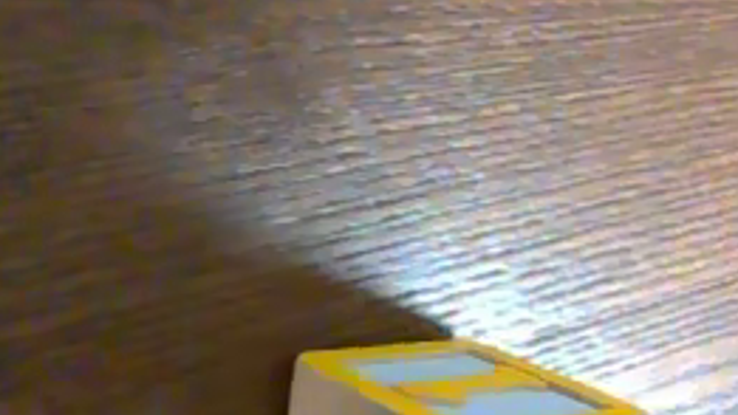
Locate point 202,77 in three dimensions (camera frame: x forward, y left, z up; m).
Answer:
(0.099, 0.018, 0.014)

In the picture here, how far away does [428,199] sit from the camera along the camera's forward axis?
4.73 inches

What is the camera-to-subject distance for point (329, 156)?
11.0 centimetres

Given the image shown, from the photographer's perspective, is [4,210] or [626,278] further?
[626,278]

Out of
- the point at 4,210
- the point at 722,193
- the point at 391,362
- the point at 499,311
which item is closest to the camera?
the point at 4,210

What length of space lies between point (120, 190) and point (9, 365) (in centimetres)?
2.1

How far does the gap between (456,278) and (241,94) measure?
1.61 inches

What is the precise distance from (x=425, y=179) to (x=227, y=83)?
0.101 ft

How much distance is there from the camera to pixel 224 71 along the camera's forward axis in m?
0.101

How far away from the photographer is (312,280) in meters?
0.111

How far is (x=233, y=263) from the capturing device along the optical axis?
4.11 inches

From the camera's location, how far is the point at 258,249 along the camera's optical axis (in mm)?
106

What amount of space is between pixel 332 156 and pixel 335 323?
21 millimetres

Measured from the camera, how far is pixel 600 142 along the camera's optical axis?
0.453 ft

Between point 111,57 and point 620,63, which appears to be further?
point 620,63

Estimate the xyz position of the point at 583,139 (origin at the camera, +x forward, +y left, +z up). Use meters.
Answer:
(0.135, -0.031, 0.010)

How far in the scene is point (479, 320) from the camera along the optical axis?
0.128 m

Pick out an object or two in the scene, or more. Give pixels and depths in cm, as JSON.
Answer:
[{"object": "wooden table", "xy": [261, 32], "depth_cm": 10.3}]
